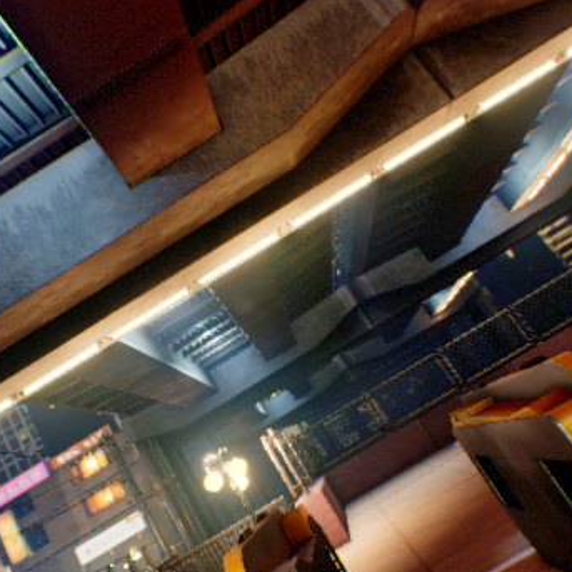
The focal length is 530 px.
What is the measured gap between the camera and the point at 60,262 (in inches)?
401

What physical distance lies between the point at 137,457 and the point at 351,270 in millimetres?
23560

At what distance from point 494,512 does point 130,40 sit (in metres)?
7.67

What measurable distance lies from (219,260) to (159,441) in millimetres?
22407

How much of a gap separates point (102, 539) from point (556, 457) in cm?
4550

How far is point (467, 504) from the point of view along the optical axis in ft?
21.1

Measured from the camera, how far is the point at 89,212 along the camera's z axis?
34.3 ft

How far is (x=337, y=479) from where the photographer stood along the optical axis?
13660mm

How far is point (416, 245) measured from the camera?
32.9 metres

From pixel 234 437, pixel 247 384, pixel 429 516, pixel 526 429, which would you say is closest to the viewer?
pixel 526 429

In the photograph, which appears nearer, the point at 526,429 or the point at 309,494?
the point at 526,429

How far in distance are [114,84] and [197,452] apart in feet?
170

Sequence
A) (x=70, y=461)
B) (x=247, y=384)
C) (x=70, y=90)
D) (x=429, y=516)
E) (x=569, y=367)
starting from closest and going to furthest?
(x=569, y=367) → (x=429, y=516) → (x=70, y=90) → (x=247, y=384) → (x=70, y=461)

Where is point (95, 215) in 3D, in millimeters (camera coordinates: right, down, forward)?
(-3769, -1326, 10415)

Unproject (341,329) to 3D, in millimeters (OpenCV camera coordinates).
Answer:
(3252, 2850, 33118)

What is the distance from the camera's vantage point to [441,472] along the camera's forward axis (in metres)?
9.82

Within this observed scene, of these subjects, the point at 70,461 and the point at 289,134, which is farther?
the point at 70,461

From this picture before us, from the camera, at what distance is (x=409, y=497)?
913 cm

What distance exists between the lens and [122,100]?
28.5 feet

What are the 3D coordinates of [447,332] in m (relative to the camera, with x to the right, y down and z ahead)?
(21.15, 6.66, 72.59)

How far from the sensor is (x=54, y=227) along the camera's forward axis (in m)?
10.4

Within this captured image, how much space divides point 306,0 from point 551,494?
11.7m

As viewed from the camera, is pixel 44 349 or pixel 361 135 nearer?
pixel 44 349
